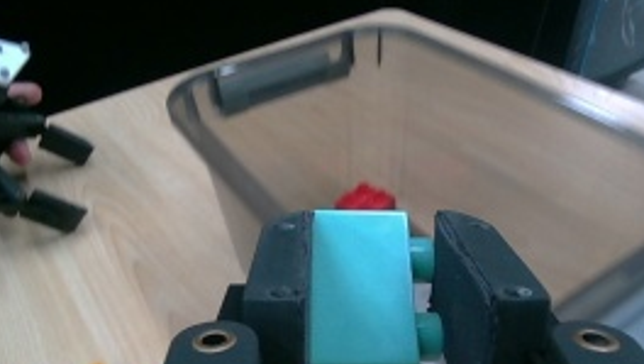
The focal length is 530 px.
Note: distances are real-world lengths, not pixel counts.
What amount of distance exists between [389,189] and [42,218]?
9.81 inches

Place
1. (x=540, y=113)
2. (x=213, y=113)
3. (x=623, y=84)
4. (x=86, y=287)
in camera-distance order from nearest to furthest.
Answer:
1. (x=540, y=113)
2. (x=213, y=113)
3. (x=86, y=287)
4. (x=623, y=84)

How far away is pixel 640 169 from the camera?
0.232 meters

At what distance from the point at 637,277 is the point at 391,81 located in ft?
0.720

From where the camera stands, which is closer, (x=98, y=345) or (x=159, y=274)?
(x=98, y=345)

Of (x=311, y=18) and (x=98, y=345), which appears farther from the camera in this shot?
(x=311, y=18)

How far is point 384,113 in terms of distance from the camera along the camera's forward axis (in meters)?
0.369

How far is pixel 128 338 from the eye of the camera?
31.6cm

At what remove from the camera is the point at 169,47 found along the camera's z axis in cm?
121.1

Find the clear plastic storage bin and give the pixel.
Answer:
[596,152]

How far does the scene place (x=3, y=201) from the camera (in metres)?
0.356

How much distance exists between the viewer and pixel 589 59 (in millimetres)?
1617

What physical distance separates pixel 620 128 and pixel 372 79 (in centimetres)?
16.3

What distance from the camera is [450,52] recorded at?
31.8 cm

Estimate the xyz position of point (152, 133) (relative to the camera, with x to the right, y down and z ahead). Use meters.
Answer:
(-0.161, -0.046, 0.511)

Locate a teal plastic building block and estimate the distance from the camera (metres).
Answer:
[364,289], 0.102 metres

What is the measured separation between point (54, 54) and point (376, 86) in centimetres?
92.2

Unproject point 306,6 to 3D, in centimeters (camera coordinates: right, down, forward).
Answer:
(-4.0, -44.9, 140.2)

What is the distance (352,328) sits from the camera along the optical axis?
0.096m
